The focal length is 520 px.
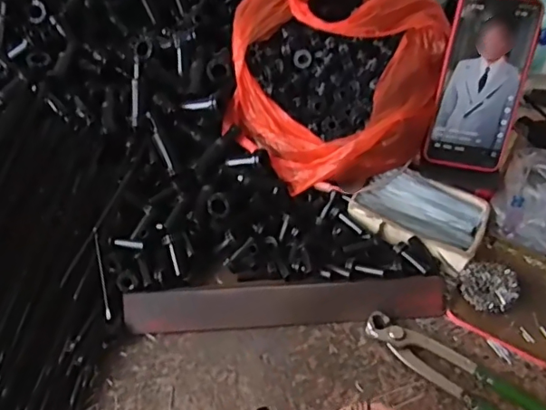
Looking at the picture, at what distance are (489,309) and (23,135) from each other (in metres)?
0.463

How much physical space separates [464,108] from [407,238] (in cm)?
14.4

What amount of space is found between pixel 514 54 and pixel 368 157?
6.79 inches

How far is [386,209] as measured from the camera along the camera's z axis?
54.0 cm

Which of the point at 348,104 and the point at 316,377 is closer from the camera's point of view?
the point at 316,377

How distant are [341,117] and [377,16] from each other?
104 millimetres

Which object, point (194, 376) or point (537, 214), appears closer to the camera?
point (194, 376)

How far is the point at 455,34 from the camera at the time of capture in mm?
520

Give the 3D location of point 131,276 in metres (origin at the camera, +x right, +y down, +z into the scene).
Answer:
(-0.124, 0.063, 0.449)

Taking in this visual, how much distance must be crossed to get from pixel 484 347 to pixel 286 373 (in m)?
0.182

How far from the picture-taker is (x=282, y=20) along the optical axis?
55.0 centimetres

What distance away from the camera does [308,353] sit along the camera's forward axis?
1.483 feet

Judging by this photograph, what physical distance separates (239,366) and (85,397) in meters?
0.126

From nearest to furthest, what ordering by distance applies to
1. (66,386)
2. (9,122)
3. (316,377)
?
(66,386)
(316,377)
(9,122)

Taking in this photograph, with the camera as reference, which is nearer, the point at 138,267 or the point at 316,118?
the point at 138,267

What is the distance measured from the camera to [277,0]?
0.556m

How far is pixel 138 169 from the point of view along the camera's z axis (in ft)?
1.678

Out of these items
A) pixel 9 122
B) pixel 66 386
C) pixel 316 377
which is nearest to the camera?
pixel 66 386

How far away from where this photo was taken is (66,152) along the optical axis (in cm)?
49.1

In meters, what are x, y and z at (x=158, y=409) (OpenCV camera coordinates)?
(-0.092, 0.164, 0.408)

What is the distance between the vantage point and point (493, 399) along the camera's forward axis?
43.6 cm

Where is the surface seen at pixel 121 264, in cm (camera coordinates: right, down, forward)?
(-13.5, 5.4, 45.8)

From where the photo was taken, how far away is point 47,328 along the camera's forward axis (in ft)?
1.331
